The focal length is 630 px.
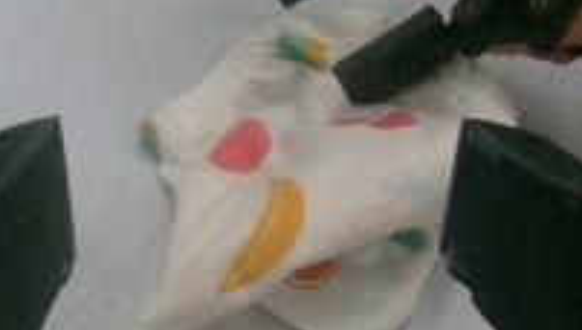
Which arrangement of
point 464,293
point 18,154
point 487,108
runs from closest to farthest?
point 18,154 → point 487,108 → point 464,293

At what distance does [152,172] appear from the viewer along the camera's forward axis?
0.251 m

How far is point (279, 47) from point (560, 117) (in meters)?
0.180

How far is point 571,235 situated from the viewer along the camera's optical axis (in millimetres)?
85

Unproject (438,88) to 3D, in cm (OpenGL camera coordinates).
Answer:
(5.3, 2.8, -24.2)

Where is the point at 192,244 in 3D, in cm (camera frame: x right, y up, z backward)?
(-3.2, -2.6, -20.1)

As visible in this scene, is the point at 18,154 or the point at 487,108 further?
the point at 487,108

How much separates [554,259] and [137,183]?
0.600 ft

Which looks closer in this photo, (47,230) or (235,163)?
(47,230)

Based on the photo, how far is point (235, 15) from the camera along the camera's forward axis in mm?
339

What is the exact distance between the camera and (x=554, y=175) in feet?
0.295

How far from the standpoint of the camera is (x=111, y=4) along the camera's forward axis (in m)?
0.311

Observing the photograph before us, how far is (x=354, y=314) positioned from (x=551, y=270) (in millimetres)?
146

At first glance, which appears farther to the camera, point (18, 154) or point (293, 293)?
point (293, 293)

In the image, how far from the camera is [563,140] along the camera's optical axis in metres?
0.358

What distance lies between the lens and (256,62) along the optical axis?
28.0 centimetres

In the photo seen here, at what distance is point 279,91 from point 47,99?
3.83 inches

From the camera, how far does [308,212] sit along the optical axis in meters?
0.202

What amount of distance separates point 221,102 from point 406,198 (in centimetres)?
9.8

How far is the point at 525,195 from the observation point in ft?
0.308

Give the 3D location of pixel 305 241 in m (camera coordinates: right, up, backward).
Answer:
(0.004, -0.024, -0.197)

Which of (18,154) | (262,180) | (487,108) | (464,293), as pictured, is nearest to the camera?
(18,154)

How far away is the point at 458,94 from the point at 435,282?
0.251 feet
